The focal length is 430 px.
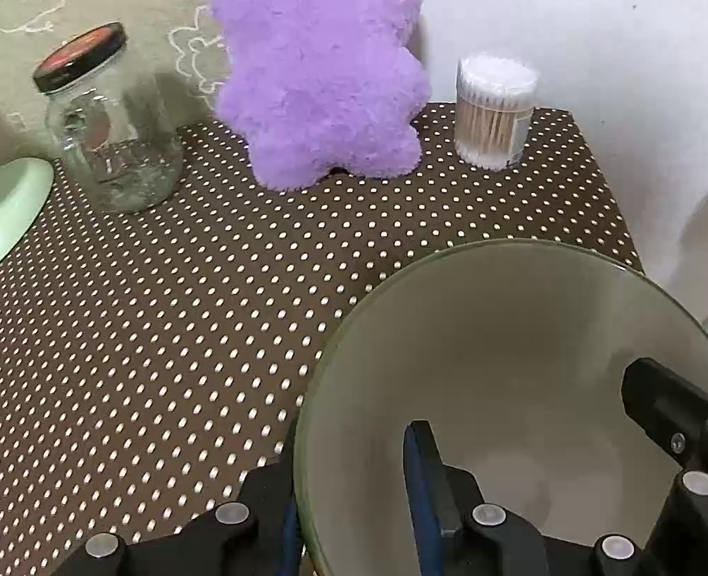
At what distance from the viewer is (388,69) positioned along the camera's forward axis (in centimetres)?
23.8

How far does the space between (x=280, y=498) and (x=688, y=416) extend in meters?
0.10

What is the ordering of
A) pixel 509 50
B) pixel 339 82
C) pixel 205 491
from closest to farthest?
pixel 205 491
pixel 339 82
pixel 509 50

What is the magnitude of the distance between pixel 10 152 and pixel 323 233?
0.42 meters

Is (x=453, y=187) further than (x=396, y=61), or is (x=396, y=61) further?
(x=453, y=187)

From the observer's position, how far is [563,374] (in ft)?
0.42

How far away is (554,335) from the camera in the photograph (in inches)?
4.93

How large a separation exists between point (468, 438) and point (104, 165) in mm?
277

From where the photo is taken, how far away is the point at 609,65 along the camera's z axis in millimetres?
309

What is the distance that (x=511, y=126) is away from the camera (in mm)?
263

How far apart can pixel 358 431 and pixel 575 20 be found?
1.202 ft

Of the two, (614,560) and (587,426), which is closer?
(614,560)

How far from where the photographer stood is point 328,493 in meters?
0.09

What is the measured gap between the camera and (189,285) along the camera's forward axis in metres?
0.26

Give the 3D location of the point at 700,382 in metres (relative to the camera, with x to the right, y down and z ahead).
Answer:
(0.102, 0.026, 0.095)

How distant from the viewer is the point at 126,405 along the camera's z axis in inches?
8.60

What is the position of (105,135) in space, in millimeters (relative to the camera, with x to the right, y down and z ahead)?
(-160, -101, 235)

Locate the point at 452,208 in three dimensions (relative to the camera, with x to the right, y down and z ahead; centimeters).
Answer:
(6.5, -5.3, 27.8)

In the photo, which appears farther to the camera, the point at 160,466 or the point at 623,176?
the point at 623,176

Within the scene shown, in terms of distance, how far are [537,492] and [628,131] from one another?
40.0 cm

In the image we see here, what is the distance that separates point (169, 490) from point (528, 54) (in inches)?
16.22

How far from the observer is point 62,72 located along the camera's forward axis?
199 millimetres

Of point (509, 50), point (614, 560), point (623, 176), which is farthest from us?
point (623, 176)
